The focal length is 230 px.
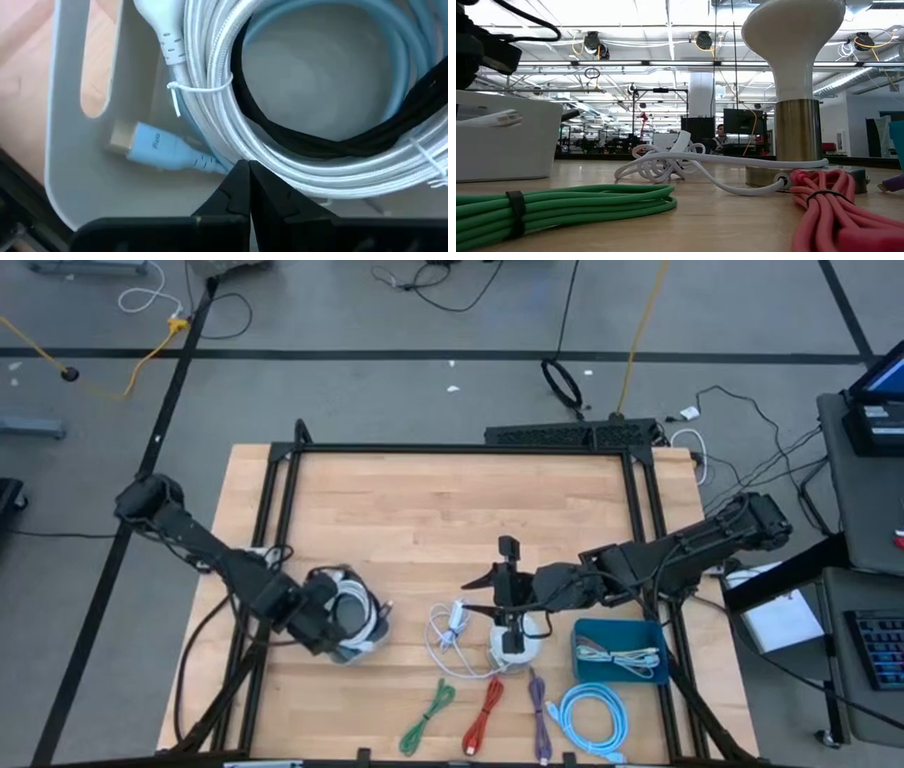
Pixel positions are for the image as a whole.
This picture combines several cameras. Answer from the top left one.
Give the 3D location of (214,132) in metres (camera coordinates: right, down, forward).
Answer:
(-0.006, 0.002, 0.126)

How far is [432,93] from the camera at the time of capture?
127 mm

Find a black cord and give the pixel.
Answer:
[336, 143]

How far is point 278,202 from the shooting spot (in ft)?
0.218

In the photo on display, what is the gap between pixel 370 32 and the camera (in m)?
0.148

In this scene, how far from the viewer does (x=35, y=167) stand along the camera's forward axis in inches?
6.63

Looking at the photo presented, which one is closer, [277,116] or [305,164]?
[305,164]

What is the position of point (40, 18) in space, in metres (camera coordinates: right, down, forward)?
(-0.121, -0.072, 0.147)

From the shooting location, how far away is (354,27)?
147mm

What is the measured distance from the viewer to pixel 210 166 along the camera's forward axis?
0.139m

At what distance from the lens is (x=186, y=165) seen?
133mm

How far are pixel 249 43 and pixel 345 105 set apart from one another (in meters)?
0.078

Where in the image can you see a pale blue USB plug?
[158,145]

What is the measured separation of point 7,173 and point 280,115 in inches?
6.93

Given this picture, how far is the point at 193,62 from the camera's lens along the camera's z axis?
0.116 metres

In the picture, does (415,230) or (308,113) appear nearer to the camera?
(415,230)

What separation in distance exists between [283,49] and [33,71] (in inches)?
6.73

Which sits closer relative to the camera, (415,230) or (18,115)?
(415,230)

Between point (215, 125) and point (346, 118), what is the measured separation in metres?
0.094
